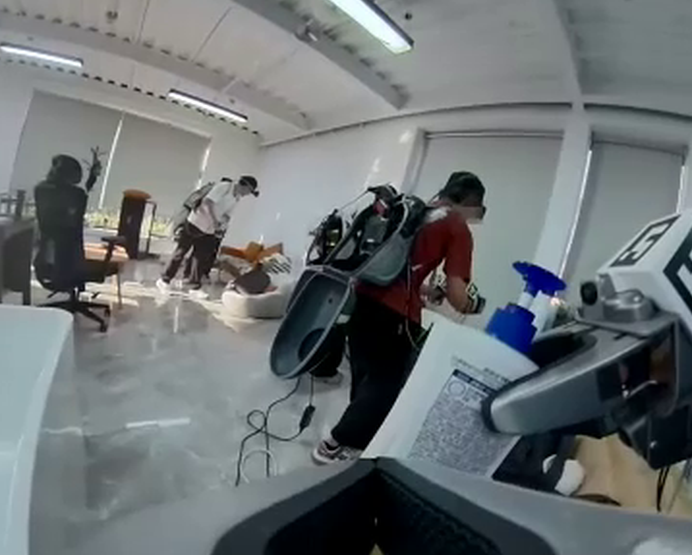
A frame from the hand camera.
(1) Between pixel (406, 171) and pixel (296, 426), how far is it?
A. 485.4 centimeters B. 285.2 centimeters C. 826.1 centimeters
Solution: B
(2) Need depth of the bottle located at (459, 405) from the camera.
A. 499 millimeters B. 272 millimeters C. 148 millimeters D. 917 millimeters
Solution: C
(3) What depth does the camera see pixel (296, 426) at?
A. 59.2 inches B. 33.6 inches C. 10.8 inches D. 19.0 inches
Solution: A
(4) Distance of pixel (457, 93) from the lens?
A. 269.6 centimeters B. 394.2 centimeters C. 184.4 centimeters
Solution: A
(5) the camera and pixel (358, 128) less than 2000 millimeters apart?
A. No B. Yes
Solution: A
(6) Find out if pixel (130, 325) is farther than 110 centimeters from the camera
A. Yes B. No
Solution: A
